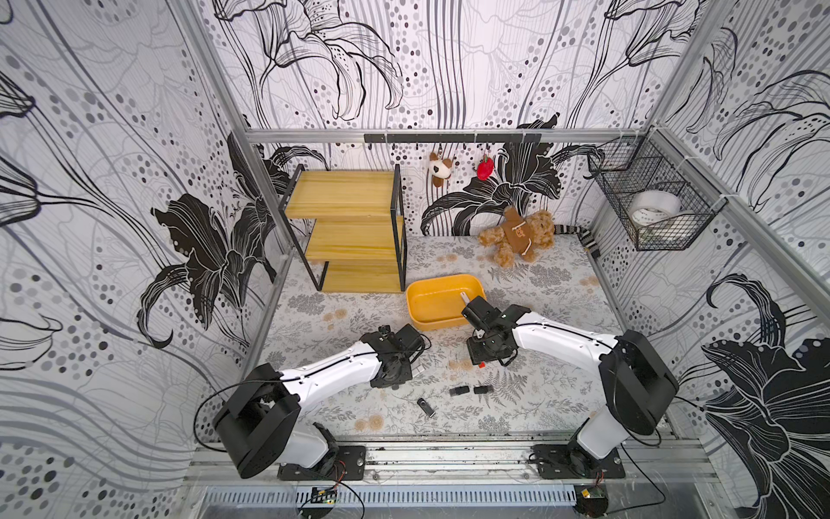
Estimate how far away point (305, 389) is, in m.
0.463
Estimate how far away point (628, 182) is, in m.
1.010
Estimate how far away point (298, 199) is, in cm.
88.1
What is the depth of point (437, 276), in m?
1.120
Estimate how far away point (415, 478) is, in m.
0.733
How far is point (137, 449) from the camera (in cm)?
62.8
